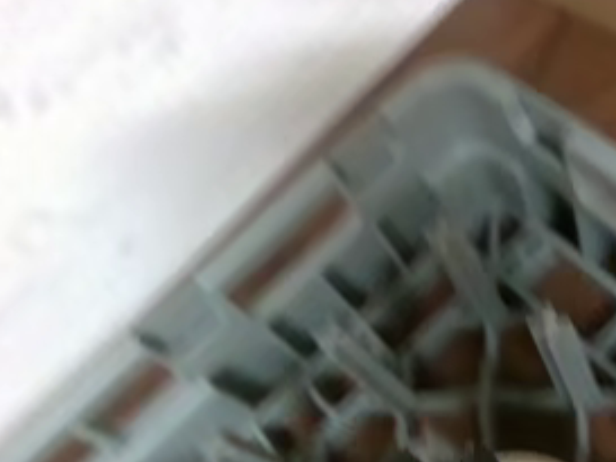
Of pixel (567, 460) and pixel (23, 404), nearest the camera position is pixel (567, 460).
Of pixel (143, 233) and pixel (213, 298), nearest the camera position is pixel (213, 298).
Relative to the camera, pixel (551, 449) sits at a depth of 28cm.
The depth of pixel (213, 303) is 29cm.
The distance from the camera to pixel (303, 203) is 28cm.
The real-world distance between pixel (303, 203) and pixel (213, 298) is approximately 5cm.
